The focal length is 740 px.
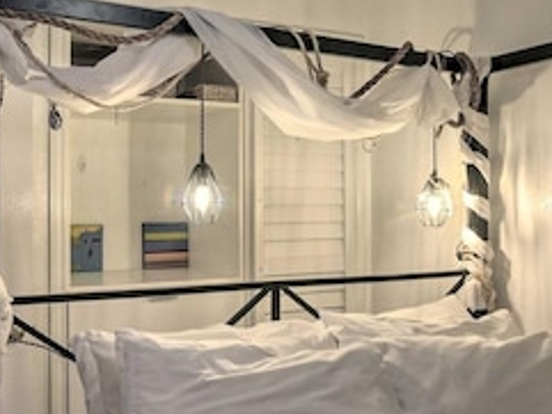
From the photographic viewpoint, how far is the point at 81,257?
10.1 feet

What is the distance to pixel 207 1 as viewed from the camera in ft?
9.81

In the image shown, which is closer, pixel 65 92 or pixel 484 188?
pixel 65 92

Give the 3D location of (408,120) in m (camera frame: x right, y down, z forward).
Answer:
(0.43, -0.28, 2.40)

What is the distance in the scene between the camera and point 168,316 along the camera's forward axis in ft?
9.60

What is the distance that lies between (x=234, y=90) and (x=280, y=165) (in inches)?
14.8

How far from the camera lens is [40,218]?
2.62 meters

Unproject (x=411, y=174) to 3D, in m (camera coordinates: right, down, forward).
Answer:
(0.56, -0.13, 3.09)

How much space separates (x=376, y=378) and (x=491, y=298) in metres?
0.97

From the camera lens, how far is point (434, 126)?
8.57ft

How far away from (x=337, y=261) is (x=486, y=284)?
87 centimetres

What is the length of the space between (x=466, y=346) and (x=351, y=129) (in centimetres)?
74

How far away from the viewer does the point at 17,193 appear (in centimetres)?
251

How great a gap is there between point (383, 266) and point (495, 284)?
0.72 m

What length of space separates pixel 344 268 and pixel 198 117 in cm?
93

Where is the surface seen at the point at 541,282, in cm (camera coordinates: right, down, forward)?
(89, 25, 247)

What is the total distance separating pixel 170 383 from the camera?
1601 millimetres

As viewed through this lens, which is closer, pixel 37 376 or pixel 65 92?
pixel 65 92

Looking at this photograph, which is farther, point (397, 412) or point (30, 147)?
point (30, 147)

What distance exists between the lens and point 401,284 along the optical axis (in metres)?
3.10

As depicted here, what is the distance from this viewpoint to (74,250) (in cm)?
306
